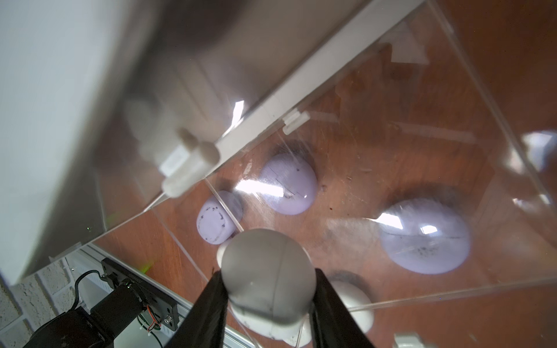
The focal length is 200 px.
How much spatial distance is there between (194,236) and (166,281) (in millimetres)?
131

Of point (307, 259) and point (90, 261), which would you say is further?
point (90, 261)

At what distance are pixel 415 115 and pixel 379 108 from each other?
0.070 ft

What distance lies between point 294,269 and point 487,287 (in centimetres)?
15.6

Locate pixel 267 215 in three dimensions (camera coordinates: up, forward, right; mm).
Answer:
(-42, 195, -1)

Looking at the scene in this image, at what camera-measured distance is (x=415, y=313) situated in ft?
0.541

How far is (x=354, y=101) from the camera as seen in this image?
135mm

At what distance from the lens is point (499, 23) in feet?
0.326

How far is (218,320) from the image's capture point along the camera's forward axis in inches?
3.20

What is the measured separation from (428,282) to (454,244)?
0.052m

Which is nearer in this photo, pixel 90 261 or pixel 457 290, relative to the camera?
pixel 457 290

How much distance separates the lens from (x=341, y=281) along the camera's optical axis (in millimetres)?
185

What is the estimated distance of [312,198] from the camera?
0.158 meters

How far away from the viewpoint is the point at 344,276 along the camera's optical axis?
182 mm

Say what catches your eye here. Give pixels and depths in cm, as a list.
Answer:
- white earphone case [268, 277]: 8.3 cm

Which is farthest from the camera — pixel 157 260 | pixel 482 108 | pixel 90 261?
pixel 90 261

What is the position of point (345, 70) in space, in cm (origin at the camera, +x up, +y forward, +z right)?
(6.3, 13.2, 5.2)

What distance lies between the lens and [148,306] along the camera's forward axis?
14.13 inches
